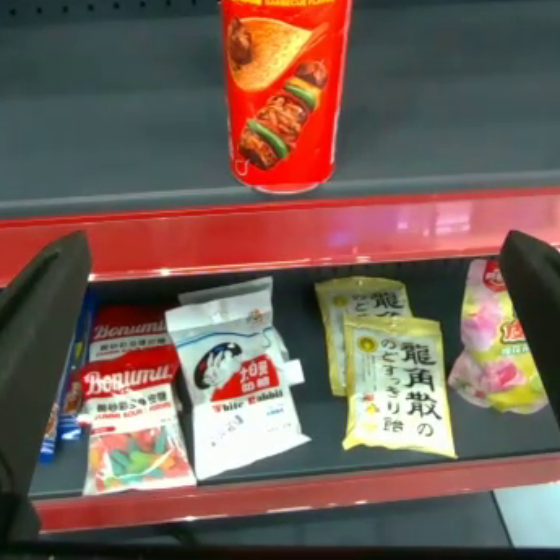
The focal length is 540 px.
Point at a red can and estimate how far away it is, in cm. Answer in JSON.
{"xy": [286, 73], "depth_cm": 26.0}
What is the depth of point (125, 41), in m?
0.494
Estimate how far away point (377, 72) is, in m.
0.433
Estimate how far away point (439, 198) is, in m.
0.324
